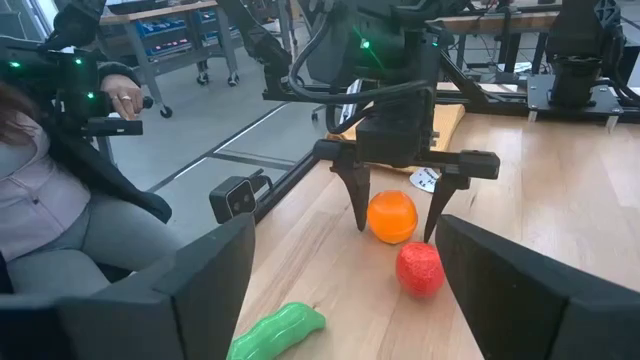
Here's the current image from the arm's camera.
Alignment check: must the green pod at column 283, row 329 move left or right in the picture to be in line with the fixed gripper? right
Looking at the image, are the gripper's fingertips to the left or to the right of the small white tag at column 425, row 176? left
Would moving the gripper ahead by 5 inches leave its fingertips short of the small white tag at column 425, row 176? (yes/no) Yes.
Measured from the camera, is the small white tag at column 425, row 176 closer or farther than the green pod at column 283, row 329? farther
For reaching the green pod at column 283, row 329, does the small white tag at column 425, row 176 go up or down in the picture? down
